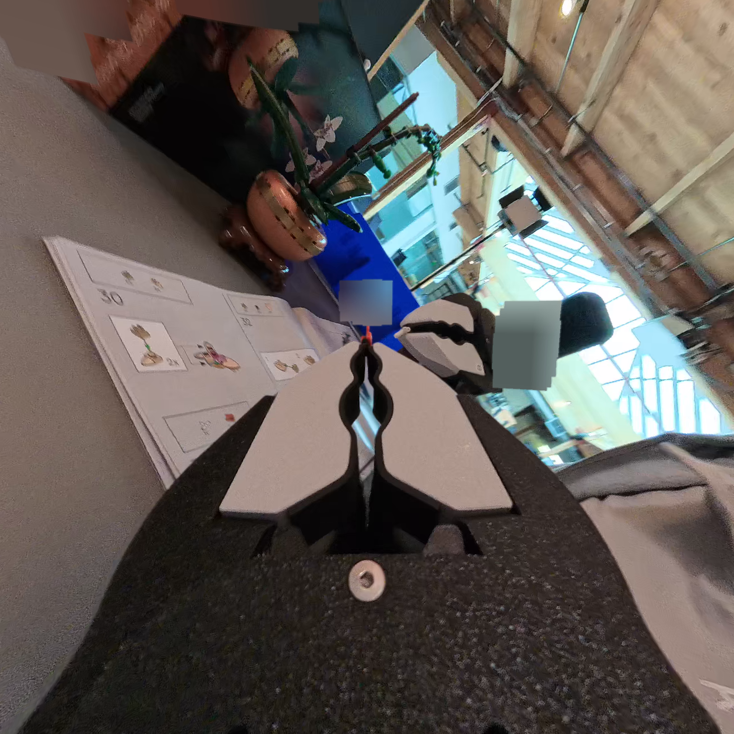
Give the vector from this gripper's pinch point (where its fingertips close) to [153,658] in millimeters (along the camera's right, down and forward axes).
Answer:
(-29, 49, -102)

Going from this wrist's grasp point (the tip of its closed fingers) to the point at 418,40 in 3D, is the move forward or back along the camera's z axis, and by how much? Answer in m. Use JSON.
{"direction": "forward", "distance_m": 4.319}

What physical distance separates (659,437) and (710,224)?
4.366 metres

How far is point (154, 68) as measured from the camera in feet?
0.719

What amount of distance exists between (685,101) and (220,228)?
4.154 m

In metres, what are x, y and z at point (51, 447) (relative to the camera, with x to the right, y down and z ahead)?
(-0.095, 0.024, 0.093)

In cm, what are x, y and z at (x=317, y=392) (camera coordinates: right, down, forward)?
(-1.6, 0.8, 9.7)

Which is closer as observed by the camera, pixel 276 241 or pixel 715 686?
pixel 715 686

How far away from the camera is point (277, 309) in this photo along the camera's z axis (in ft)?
0.906

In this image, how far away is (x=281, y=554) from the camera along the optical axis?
0.056 m

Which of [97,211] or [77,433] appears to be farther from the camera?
[97,211]

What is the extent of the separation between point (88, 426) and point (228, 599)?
0.307 feet

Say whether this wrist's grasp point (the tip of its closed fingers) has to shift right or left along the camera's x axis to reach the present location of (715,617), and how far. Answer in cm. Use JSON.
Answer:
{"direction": "right", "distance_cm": 18.0}

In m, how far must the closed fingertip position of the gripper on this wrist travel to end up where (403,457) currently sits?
0.076

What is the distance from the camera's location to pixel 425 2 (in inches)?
16.35

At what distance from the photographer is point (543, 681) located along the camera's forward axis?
1.57 inches

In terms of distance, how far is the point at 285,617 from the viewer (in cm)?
4.6

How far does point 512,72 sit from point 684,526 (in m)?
5.357

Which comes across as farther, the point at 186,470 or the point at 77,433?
the point at 77,433

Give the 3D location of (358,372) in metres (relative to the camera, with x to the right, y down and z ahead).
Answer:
(-0.003, 0.002, 0.112)

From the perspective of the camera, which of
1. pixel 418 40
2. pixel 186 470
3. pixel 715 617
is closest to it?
pixel 186 470

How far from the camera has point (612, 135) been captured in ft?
11.054

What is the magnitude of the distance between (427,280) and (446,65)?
13.238ft

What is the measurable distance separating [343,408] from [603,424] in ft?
20.624

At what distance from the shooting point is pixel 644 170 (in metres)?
3.273

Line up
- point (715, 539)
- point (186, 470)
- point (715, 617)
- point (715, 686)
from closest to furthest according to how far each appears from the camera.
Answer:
point (186, 470), point (715, 686), point (715, 617), point (715, 539)

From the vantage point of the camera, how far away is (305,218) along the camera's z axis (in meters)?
0.271
